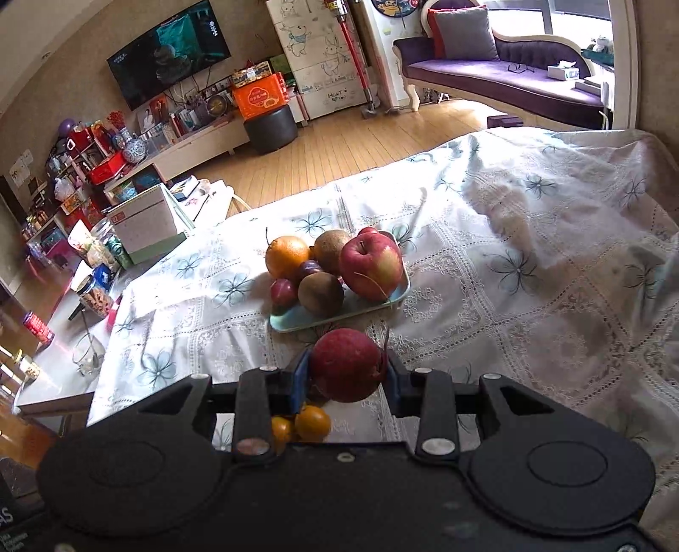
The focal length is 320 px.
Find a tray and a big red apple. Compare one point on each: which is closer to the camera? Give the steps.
Tray: at (296, 319), depth ≈ 41.3 cm
Big red apple: at (371, 265), depth ≈ 34.6 cm
Comparison: 34.6 < 41.3
Closer to the camera: big red apple
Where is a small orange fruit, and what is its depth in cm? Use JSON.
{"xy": [312, 422], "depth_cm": 29.7}
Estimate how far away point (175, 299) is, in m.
0.51
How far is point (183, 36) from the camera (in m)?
2.01
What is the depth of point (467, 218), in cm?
44.5
